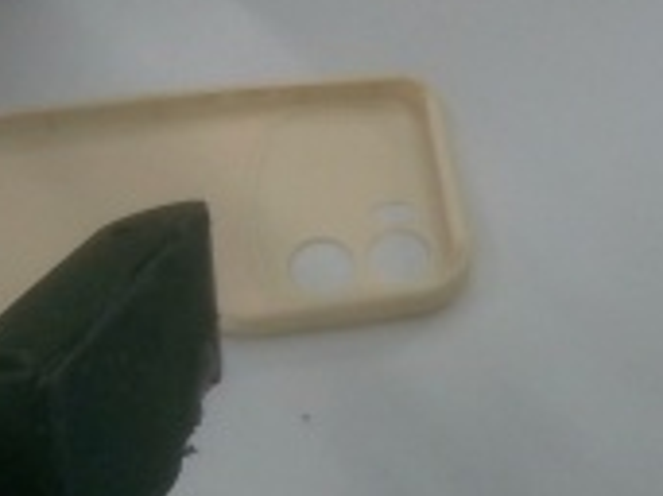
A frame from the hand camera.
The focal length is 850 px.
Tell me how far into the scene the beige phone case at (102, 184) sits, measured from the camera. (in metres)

0.254 meters.

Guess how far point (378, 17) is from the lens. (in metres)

0.286 meters.

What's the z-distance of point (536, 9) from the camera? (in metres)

0.281 meters.

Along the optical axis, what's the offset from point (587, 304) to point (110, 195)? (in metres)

0.035 meters.

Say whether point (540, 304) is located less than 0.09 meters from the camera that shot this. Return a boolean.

False

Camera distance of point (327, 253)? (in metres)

0.233 meters.

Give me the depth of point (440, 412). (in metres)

0.204 meters.

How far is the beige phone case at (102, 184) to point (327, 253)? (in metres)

0.070 meters.

